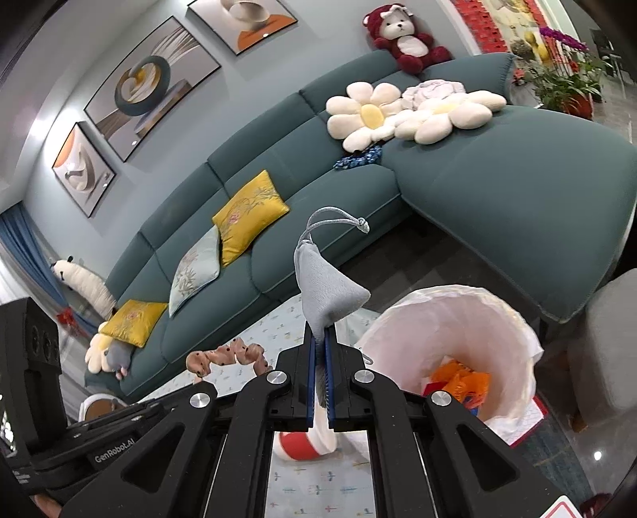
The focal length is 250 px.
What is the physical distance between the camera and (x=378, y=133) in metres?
1.122

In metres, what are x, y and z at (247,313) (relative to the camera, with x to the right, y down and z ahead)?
(-0.311, 0.193, 1.011)

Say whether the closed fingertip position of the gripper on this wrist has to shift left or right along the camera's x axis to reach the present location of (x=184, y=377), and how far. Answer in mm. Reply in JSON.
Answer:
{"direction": "left", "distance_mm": 423}

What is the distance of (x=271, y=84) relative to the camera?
1252 millimetres

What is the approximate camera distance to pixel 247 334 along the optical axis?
0.591 meters

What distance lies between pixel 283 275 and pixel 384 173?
1.855 feet

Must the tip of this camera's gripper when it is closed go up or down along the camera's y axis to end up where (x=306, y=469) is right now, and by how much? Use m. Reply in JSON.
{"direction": "down", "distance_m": 0.252}

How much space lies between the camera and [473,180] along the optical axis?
0.521m

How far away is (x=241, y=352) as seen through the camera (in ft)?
0.537

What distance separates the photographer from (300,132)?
130.3 centimetres

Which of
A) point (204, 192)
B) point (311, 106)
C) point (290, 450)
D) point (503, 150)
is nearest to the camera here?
point (290, 450)

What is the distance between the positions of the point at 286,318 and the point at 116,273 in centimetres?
184.1

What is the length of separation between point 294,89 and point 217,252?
1.134 meters

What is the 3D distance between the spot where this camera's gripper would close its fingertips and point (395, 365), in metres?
0.314

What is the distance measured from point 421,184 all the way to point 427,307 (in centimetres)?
51.7

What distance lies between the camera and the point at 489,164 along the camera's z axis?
0.503m

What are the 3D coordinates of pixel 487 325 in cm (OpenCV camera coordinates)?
(24.9, 8.5, 30.0)

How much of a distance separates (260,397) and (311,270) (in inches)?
2.63

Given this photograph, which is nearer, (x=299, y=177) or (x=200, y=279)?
(x=200, y=279)

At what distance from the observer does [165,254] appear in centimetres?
146.8

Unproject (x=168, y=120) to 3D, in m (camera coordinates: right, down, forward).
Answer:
(-1.026, -0.998, 1.212)

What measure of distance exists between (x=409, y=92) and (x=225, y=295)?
1468mm

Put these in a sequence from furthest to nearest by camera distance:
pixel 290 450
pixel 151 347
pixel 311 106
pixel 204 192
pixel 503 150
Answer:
pixel 204 192, pixel 311 106, pixel 151 347, pixel 503 150, pixel 290 450

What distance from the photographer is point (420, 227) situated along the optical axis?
3.780 ft

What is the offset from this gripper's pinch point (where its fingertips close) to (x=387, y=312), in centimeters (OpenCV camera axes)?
(10.0, 3.1, 22.9)

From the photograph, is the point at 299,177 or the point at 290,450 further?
the point at 299,177

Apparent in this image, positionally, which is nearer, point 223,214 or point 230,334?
point 230,334
